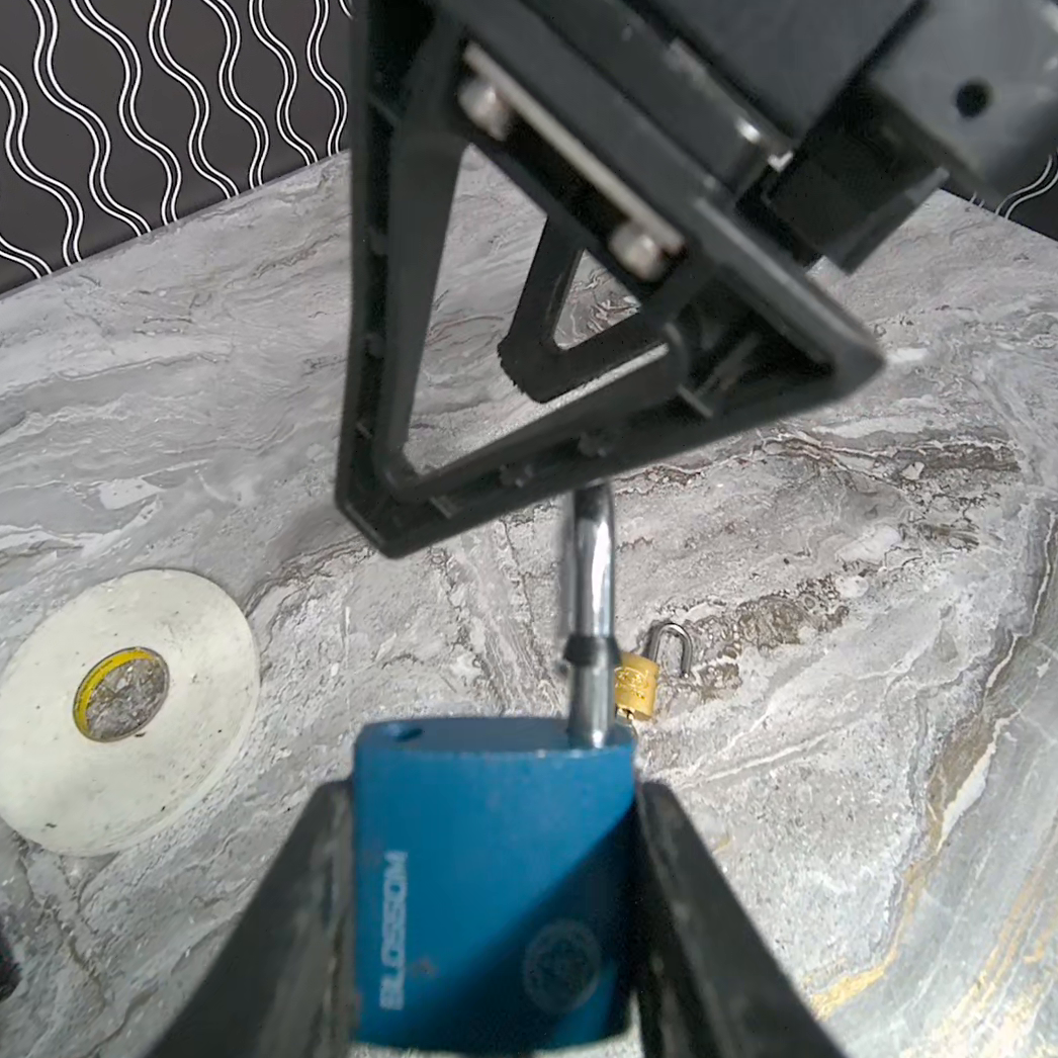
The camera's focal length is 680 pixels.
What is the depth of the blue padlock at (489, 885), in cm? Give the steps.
Real size ≈ 3.4 cm
Opposite edges: (355, 887), (631, 884)
Apparent size = √((631 − 355)² + (887 − 884)²) = 276 px
Distance from the camera = focal length × real size / apparent size = 680 × 3.4 / 276 = 8.4 cm
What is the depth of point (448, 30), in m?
0.069
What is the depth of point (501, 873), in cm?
8.3
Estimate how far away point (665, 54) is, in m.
0.063
